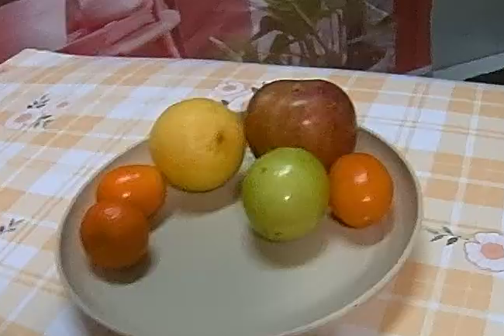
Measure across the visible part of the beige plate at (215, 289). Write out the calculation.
Actual size ~ 18.2 cm
Edges: (64, 281), (417, 223)
Size in pixels = sqrt((417 - 64)**2 + (281 - 223)**2) = 358 px
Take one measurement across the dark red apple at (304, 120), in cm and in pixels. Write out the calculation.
Actual size ~ 6.3 cm
Edges: (247, 109), (356, 131)
Size in pixels = sqrt((356 - 247)**2 + (131 - 109)**2) = 111 px
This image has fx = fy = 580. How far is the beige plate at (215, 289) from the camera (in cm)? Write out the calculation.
Distance from the camera = focal length * actual size / size in pixels = 580 * 18.2 / 358 = 29.5 cm
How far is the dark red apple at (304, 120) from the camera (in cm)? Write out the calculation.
Distance from the camera = focal length * actual size / size in pixels = 580 * 6.3 / 111 = 32.9 cm
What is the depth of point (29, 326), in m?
0.309
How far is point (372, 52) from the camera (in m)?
0.950
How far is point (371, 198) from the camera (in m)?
0.287
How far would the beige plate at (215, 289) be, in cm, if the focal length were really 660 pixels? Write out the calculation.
Distance from the camera = focal length * actual size / size in pixels = 660 * 18.2 / 358 = 33.6 cm
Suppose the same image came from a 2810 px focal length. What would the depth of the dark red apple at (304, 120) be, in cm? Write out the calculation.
Distance from the camera = focal length * actual size / size in pixels = 2810 * 6.3 / 111 = 159.5 cm
